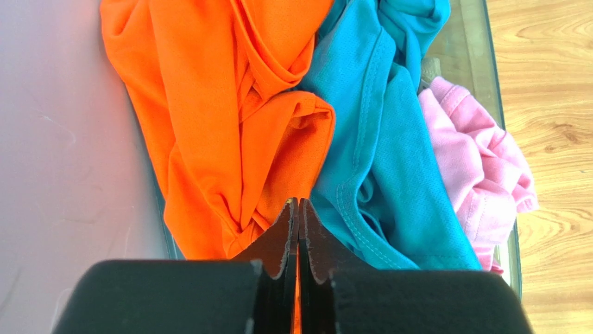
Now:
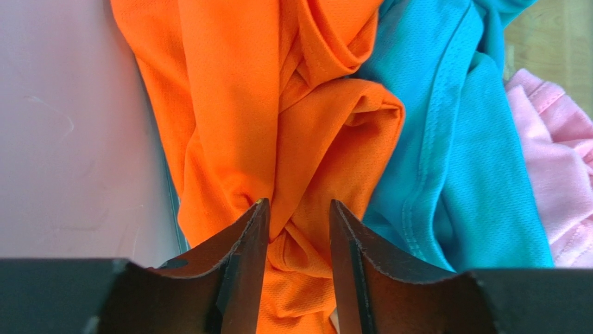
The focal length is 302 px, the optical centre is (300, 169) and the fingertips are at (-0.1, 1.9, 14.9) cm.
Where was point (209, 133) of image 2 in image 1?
[186, 143]
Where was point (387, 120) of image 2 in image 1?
[321, 121]
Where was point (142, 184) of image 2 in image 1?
[131, 187]
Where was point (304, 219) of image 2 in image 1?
[267, 209]
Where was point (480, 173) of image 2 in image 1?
[401, 159]
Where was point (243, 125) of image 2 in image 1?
[212, 134]
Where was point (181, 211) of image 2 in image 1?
[166, 210]
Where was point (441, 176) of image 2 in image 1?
[368, 163]
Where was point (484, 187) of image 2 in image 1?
[404, 170]
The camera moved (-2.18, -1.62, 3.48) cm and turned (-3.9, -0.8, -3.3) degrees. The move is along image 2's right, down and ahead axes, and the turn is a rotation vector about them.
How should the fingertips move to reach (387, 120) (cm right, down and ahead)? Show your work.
Same point in image 1: (321, 121)
Lens distortion: small
With the camera's turn undone = (321, 121) rotated by (3.9, 0.8, 3.3) degrees = (329, 101)
Shift in x = 329 − 387 = -58 px
Pixels from centre = 329 − 300 = 29 px
Depth = (focal length × move right − pixels from centre × move ahead) ÷ shift = (302 × (-2.18) − 29 × 3.48) ÷ (-58) = (-658.36 − 100.92) ÷ (-58) = -759.28 ÷ (-58) = 13.1 cm
Right of the camera = (x − centre x) × depth ÷ focal length = (387 − 300) × 13.1 ÷ 302 = 3.8 cm
Down from the camera = (y − centre y) × depth ÷ focal length = (120 − 169) × 13.1 ÷ 302 = -2.1 cm
Offset = (right, down, depth) − fingertips = (3.8, -2.1, 13.1) − (-0.1, 1.9, 14.9) = (3.9, -4.0, -1.8) cm
Is that point where the fingertips would close? no
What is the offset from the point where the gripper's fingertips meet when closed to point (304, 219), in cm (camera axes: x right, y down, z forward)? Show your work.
Same point in image 1: (267, 209)
Lens distortion: small
With the camera's turn undone = (267, 209) rotated by (3.9, 0.8, 3.3) degrees = (270, 186)
Shift in x = 270 − 304 = -34 px
Pixels from centre = 270 − 300 = -30 px
Depth = (focal length × move right − pixels from centre × move ahead) ÷ shift = (302 × (-2.18) − (-30) × 3.48) ÷ (-34) = (-658.36 − (-104.4)) ÷ (-34) = -553.96 ÷ (-34) = 16.3 cm
Right of the camera = (x − centre x) × depth ÷ focal length = (304 − 300) × 16.3 ÷ 302 = 0.2 cm
Down from the camera = (y − centre y) × depth ÷ focal length = (219 − 169) × 16.3 ÷ 302 = 2.7 cm
Offset = (right, down, depth) − fingertips = (0.2, 2.7, 16.3) − (-0.1, 1.9, 14.9) = (0.3, 0.8, 1.4) cm
Is that point where the fingertips would close? maybe
